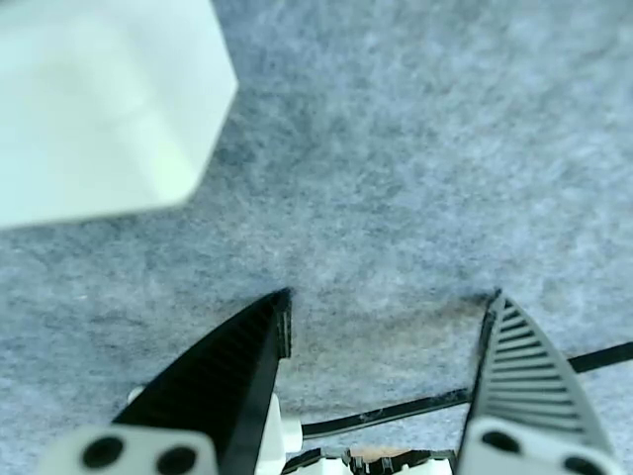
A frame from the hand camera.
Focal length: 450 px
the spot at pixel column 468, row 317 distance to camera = 0.13 meters.
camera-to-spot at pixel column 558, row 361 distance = 0.09 meters.
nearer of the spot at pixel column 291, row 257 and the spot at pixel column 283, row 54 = The spot at pixel column 283, row 54.
